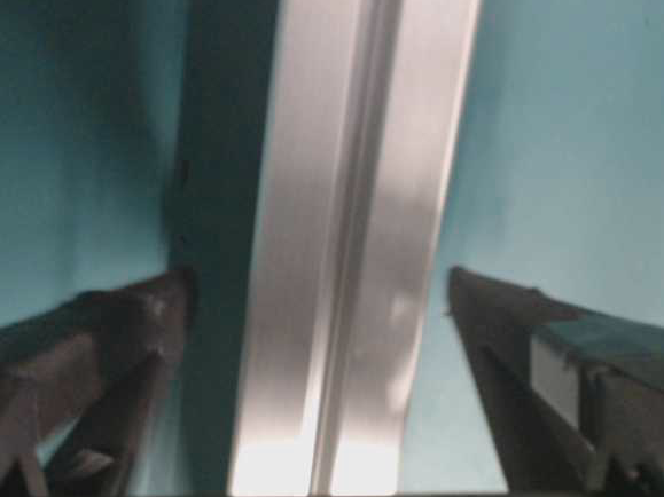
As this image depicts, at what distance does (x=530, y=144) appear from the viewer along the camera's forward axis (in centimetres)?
18.2

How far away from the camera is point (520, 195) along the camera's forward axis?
185 mm

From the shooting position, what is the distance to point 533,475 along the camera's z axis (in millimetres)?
122

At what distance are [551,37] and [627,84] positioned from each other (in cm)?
2.3

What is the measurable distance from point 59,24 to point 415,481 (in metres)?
0.150

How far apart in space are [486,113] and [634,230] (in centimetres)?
5.0

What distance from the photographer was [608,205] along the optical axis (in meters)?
0.186

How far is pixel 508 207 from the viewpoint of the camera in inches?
7.29

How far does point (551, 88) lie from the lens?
0.179 meters

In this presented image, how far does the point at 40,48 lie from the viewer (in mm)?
168

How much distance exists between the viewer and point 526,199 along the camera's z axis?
18.5 centimetres

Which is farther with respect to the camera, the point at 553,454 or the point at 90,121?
the point at 90,121

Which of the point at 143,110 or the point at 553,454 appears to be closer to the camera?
the point at 553,454

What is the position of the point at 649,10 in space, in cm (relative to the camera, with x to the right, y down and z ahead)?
(7.7, -5.7, 17.6)

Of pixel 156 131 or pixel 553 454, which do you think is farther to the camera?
pixel 156 131

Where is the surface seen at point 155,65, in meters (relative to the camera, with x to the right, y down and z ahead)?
(-0.042, -0.043, 0.171)

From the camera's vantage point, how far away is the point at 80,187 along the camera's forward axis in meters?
0.177

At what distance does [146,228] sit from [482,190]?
84 mm

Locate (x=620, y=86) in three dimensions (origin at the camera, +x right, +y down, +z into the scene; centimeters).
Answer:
(7.1, -4.0, 18.0)

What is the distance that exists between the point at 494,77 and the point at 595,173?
0.036 meters

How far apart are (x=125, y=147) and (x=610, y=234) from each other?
0.406 ft
